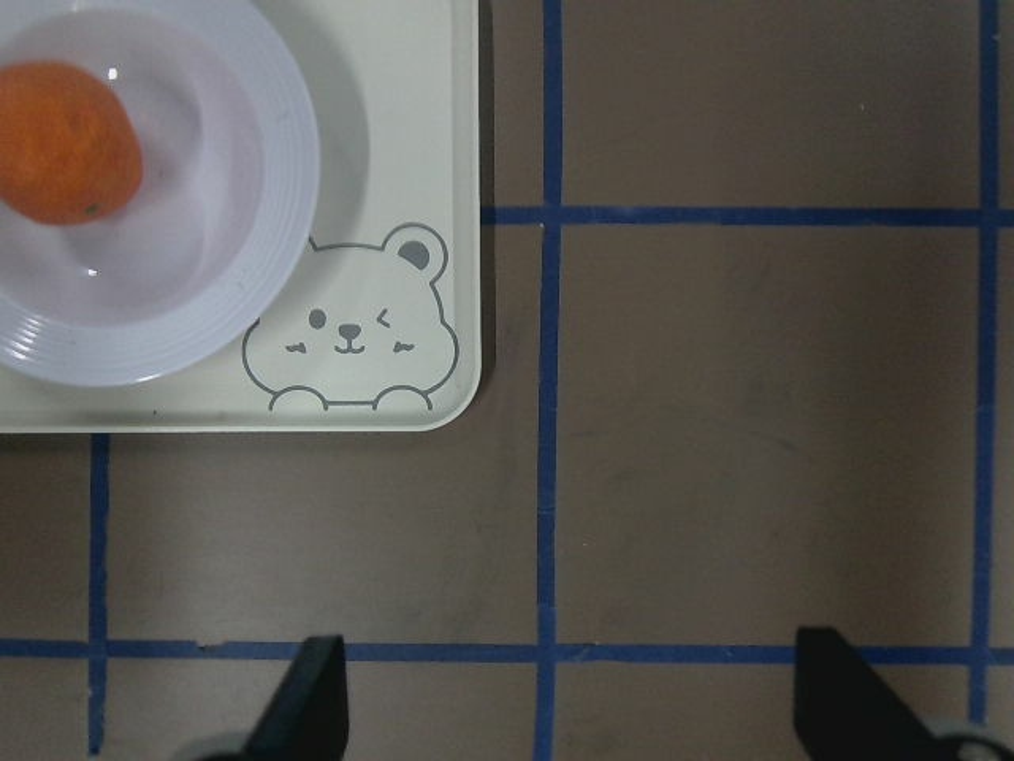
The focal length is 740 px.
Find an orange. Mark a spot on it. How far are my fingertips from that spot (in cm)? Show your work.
Where the fingertips would meet: pixel (564, 646), depth ≈ 16.0 cm
Orange: pixel (72, 167), depth ≈ 34.4 cm
Ahead = object depth − fingertip depth = 34.4 − 16.0 = 18.4 cm
Right of the fingertips ≈ -21.7 cm
Down from the fingertips ≈ -15.8 cm
Straight-line distance = √(ahead² + right² + down²) = √(18.4² + (-21.7)² + (-15.8)²) = 32.5 cm
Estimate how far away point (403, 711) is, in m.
0.400
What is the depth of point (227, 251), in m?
0.395
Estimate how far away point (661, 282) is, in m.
0.397
